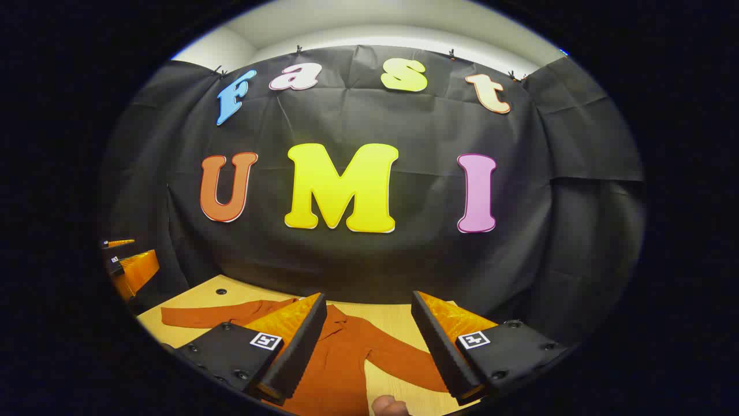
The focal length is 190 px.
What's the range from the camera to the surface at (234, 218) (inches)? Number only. 14.2
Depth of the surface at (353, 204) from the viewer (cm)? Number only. 38.3
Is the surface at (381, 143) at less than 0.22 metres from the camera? no
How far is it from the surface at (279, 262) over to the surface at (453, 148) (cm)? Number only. 50.6
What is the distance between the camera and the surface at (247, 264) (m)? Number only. 0.387
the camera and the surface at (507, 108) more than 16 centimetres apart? yes
